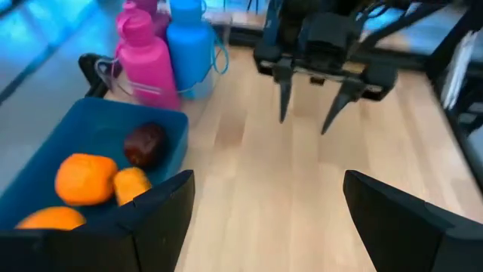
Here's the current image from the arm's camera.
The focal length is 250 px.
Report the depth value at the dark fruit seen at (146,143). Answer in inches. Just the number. 14.6
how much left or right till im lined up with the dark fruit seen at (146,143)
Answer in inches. left by 6.3
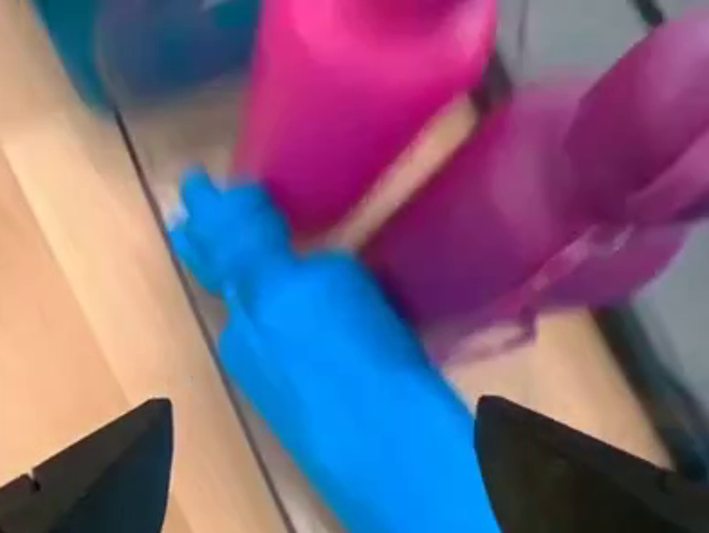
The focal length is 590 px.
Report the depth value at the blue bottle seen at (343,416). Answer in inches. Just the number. 8.8
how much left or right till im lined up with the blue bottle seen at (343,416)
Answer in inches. right by 0.6
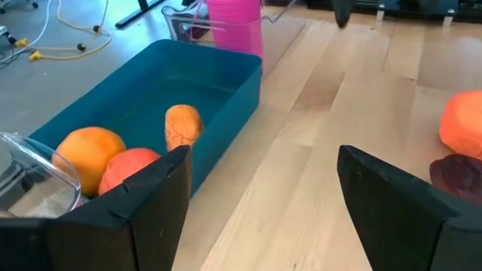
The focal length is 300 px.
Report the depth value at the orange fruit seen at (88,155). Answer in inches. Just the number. 11.4
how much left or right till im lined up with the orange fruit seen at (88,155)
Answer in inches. left by 5.9
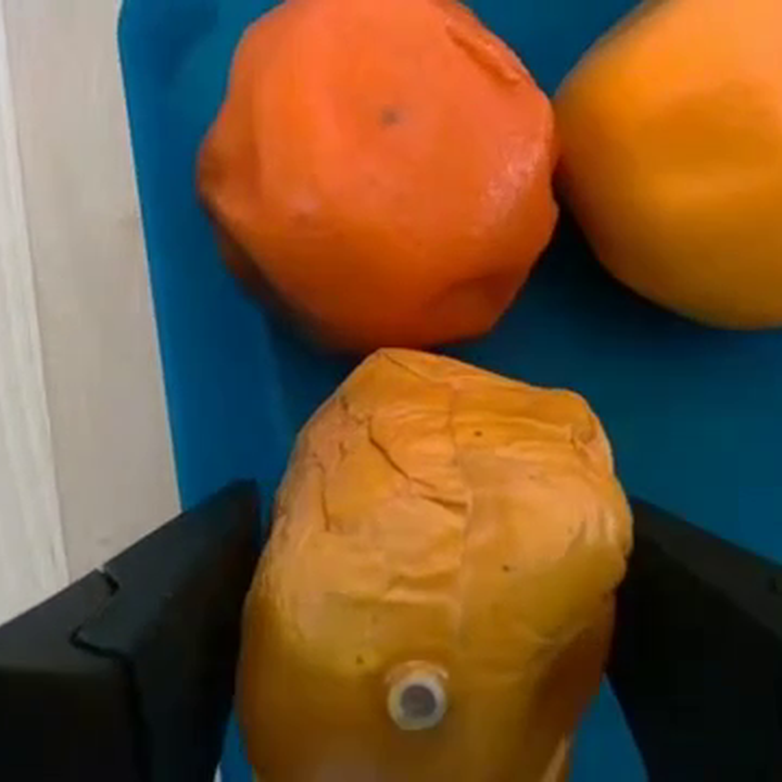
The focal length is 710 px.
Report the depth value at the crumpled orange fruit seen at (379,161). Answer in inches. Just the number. 4.4
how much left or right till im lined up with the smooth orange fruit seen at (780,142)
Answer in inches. right by 2.3
